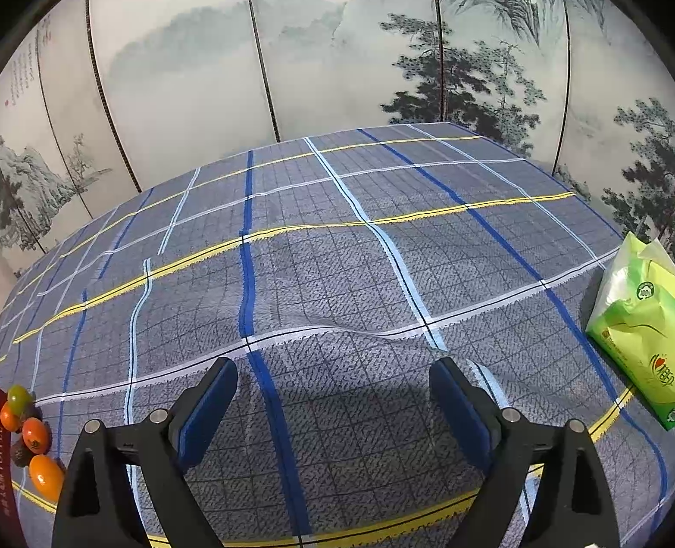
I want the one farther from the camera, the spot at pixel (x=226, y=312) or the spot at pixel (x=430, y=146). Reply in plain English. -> Out of the spot at pixel (x=226, y=312) and the spot at pixel (x=430, y=146), the one further from the camera is the spot at pixel (x=430, y=146).
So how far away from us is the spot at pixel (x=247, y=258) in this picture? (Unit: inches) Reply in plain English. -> In camera coordinates, the spot at pixel (x=247, y=258) has a depth of 8.0 inches.
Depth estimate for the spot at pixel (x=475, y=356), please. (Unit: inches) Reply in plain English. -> The camera sees the spot at pixel (x=475, y=356) at a depth of 5.1 inches.
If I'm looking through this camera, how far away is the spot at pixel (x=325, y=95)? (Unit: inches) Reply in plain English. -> Seen from the camera, the spot at pixel (x=325, y=95) lies at a depth of 24.9 inches.
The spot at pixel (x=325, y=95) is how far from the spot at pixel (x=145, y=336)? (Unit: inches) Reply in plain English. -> A string stretched from the spot at pixel (x=145, y=336) to the spot at pixel (x=325, y=95) would measure 29.1 inches.
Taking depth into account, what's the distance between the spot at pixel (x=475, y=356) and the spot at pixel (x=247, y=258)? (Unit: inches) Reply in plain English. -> From the spot at pixel (x=475, y=356) to the spot at pixel (x=247, y=258) it is 6.9 inches.
